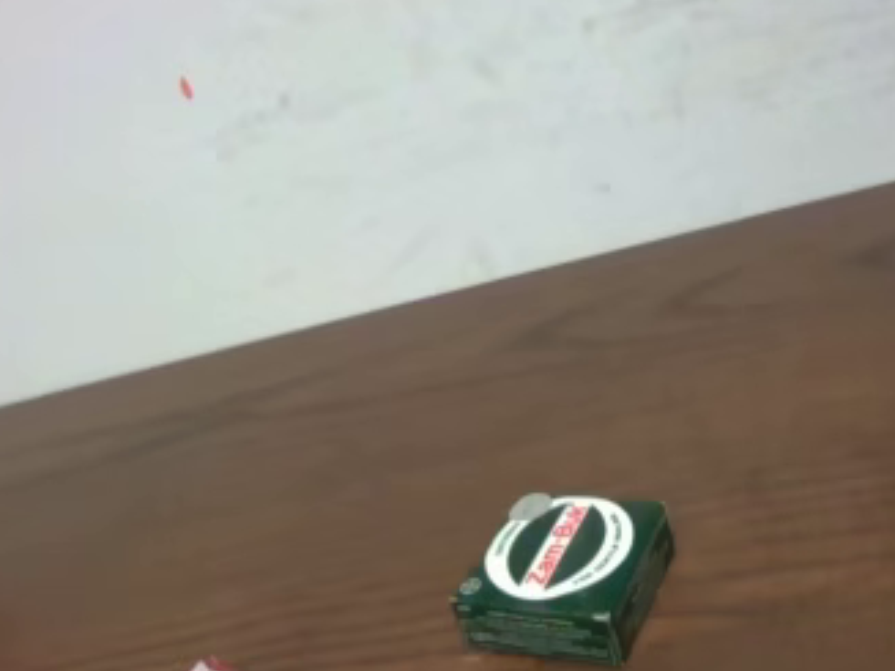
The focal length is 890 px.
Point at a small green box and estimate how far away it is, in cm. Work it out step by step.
Location: (551, 601)
Edge pixels: (478, 566), (657, 585)
Apparent size = sqrt((657 - 478)^2 + (585 - 566)^2) = 180 px
Physical size: about 6.6 cm
Depth = focal length * physical size / apparent size = 890 * 6.6 / 180 = 32.6 cm
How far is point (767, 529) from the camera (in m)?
0.350
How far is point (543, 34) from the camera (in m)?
0.529
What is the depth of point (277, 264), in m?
0.601
